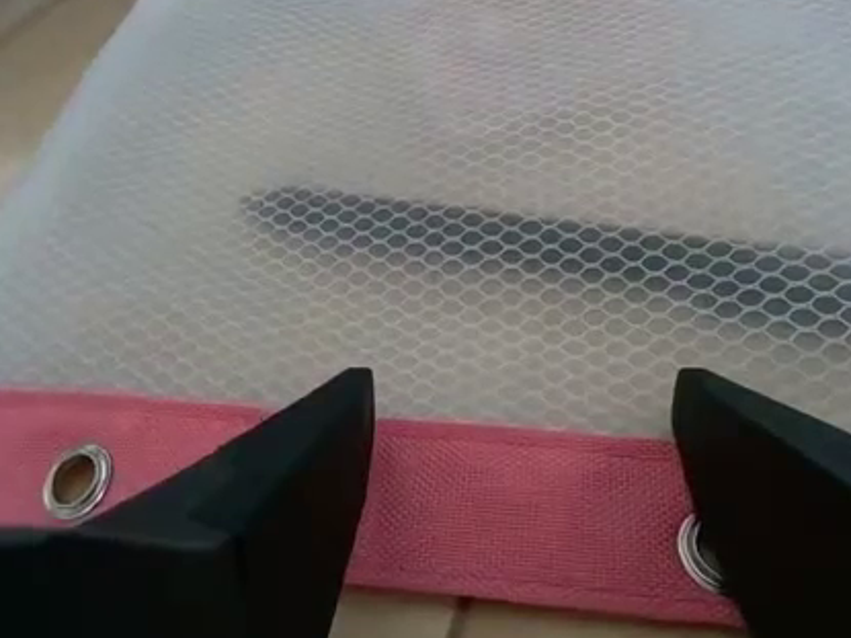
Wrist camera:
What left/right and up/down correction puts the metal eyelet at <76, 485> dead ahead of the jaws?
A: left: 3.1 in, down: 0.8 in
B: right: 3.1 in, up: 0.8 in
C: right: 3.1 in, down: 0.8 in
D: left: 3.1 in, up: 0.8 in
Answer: A
